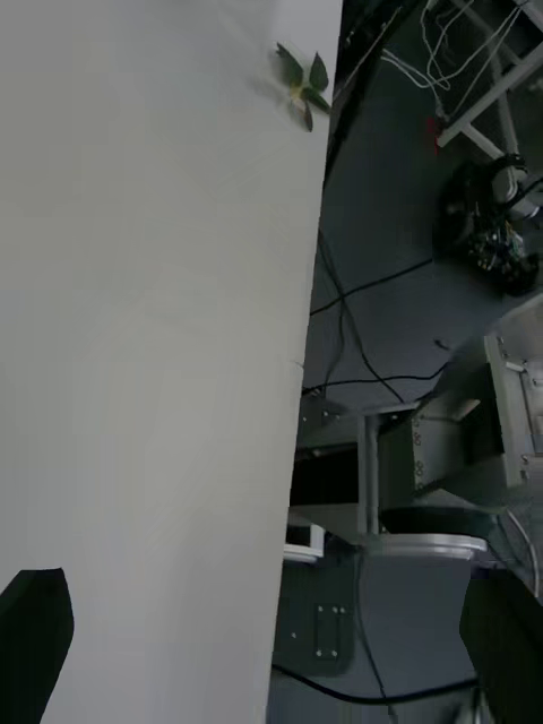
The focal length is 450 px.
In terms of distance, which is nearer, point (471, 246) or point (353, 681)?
point (353, 681)

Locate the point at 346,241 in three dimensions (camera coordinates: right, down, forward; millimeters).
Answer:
(305, -475, 1743)

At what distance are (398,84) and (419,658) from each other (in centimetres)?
277.6

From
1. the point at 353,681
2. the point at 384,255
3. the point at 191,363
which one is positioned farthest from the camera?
the point at 384,255

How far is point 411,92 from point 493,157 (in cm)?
61.4

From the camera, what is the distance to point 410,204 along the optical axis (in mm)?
2089

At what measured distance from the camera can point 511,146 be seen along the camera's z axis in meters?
2.678

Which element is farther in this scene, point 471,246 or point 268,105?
point 471,246

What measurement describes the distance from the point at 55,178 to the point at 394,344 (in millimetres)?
1481

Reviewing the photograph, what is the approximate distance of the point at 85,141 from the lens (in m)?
0.353

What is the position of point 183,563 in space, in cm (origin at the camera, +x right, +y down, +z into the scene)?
(-5.4, 12.7, 27.8)

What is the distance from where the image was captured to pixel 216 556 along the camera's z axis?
291 mm

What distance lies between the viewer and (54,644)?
0.298ft

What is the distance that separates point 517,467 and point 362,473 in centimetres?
27.5

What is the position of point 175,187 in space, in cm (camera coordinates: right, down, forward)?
(-8.1, -15.3, 38.6)

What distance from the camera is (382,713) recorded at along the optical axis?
111.9 cm

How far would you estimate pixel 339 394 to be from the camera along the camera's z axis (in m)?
1.443

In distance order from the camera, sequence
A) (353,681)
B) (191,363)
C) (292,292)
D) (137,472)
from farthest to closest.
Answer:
(353,681), (292,292), (191,363), (137,472)

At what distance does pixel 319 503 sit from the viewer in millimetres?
644

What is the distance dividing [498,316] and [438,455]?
75.66 inches

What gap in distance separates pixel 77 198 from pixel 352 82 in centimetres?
108.8

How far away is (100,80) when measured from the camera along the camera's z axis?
0.384 meters

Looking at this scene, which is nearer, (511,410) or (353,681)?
(511,410)
